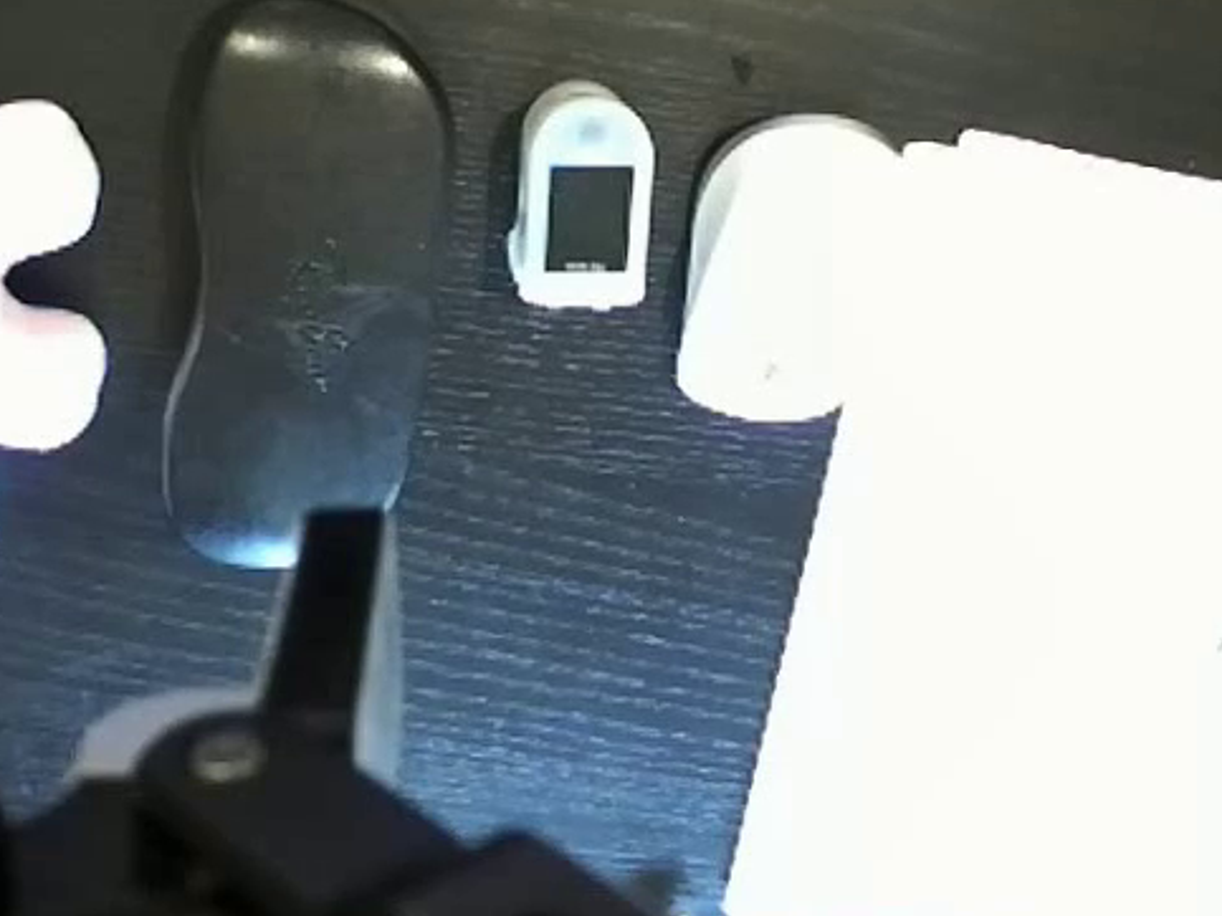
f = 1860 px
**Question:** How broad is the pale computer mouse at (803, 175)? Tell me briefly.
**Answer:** It measures about 5.2cm.

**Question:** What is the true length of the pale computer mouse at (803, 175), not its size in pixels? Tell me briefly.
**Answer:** 9.7cm, roughly.

